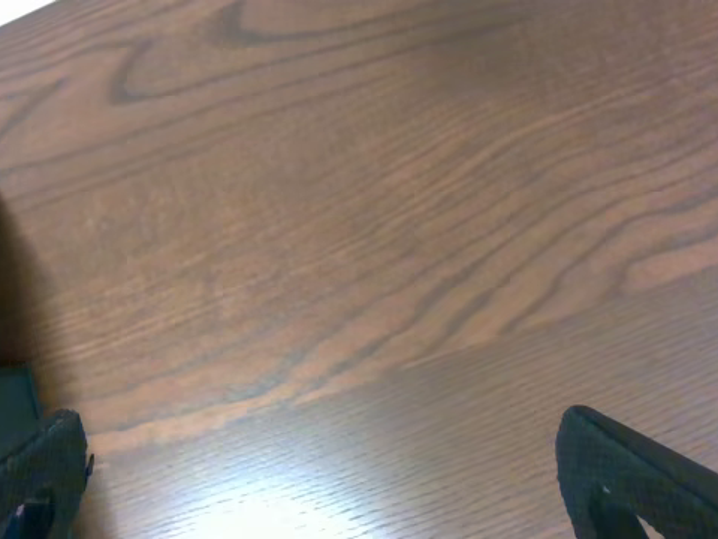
What's the distance to the point at (x=247, y=50) from the camera position?
[A] 58 centimetres
[B] 35 centimetres
[C] 98 centimetres
[D] 166 centimetres
-> [B] 35 centimetres
Measure the straight-line distance from the point at (x=409, y=131) to the point at (x=634, y=198).
[A] 15 centimetres
[B] 10 centimetres
[C] 6 centimetres
[D] 23 centimetres
-> [A] 15 centimetres
Could you estimate how far the point at (x=634, y=198) is from the camera?
[A] 136 centimetres
[B] 16 centimetres
[C] 66 centimetres
[D] 32 centimetres
-> [D] 32 centimetres
Determine whether the point at (x=100, y=250) is positioned at a distance of less than 80 centimetres from the camera.
[A] Yes
[B] No
-> [A] Yes
depth of the point at (x=23, y=509)
[A] 8 centimetres
[B] 2 centimetres
[C] 1 centimetre
[D] 4 centimetres
-> [A] 8 centimetres
How far into the scene is the point at (x=670, y=466), counting from the camera?
[A] 10 centimetres
[B] 15 centimetres
[C] 7 centimetres
-> [C] 7 centimetres
Depth reading at the point at (x=533, y=375)?
[A] 16 centimetres
[B] 63 centimetres
[C] 127 centimetres
[D] 32 centimetres
-> [D] 32 centimetres
